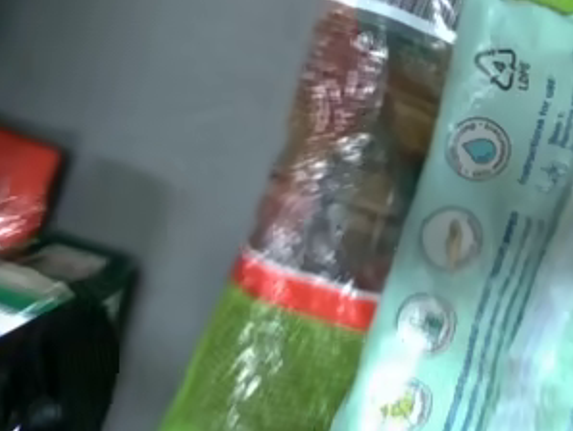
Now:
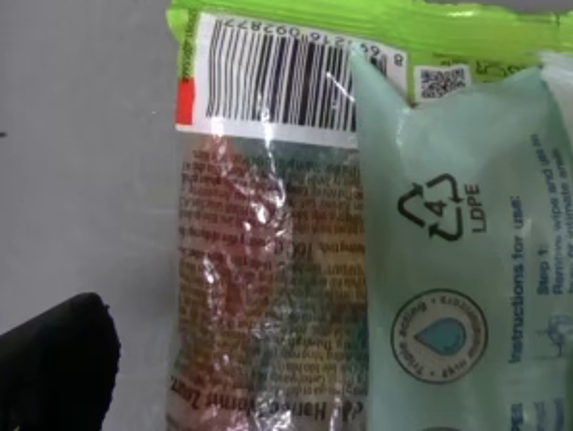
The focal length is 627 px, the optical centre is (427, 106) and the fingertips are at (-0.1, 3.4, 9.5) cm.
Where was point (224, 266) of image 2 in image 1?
[331, 96]
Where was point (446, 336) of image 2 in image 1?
[482, 150]
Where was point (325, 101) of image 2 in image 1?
[430, 0]
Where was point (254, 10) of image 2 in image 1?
out of view
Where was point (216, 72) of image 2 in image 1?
out of view
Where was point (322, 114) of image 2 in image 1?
[425, 8]
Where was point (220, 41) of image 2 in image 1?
out of view
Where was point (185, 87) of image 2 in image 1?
out of view
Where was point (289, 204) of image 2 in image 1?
[387, 65]
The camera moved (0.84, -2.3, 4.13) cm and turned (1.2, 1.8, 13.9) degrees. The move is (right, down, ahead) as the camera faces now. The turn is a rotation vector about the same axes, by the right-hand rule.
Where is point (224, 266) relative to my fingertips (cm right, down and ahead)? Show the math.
Same point in image 1: (331, 96)
Lens distortion: small
Corrected for the turn = (331, 96) rotated by (-1.2, -1.8, -13.9) degrees = (313, 135)
Disparity in y = 135 - 266 = -131 px
Pixels from centre = 135 - 106 = 29 px
Depth = (focal length * move down - pixels from centre * move ahead) / disparity = (627 * (-2.3) - 29 * 4.13) / (-131) = (-1442.1 - 119.77) / (-131) = -1561.87 / (-131) = 11.9 cm
Right of the camera = (x - centre x) * depth / focal length = (224 - 427) * 11.9 / 627 = -3.9 cm
Down from the camera = (y - centre y) * depth / focal length = (266 - 106) * 11.9 / 627 = 3.0 cm
From the fingertips = (right, down, depth) - fingertips = (-3.9, 3.0, 11.9) - (-0.1, 3.4, 9.5) = (-3.8, -0.4, 2.4) cm
Is that point where the fingertips would close? no
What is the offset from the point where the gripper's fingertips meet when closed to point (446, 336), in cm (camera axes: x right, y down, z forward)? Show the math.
Same point in image 1: (482, 150)
Lens distortion: small
Corrected for the turn = (482, 150) rotated by (-1.2, -1.8, -13.9) degrees = (473, 151)
Disparity in y = 151 - 336 = -185 px
Pixels from centre = 151 - 106 = 45 px
Depth = (focal length * move down - pixels from centre * move ahead) / disparity = (627 * (-2.3) - 45 * 4.13) / (-185) = (-1442.1 - 185.85) / (-185) = -1627.95 / (-185) = 8.8 cm
Right of the camera = (x - centre x) * depth / focal length = (446 - 427) * 8.8 / 627 = 0.3 cm
Down from the camera = (y - centre y) * depth / focal length = (336 - 106) * 8.8 / 627 = 3.2 cm
From the fingertips = (right, down, depth) - fingertips = (0.3, 3.2, 8.8) - (-0.1, 3.4, 9.5) = (0.4, -0.2, -0.7) cm
Is that point where the fingertips would close? yes
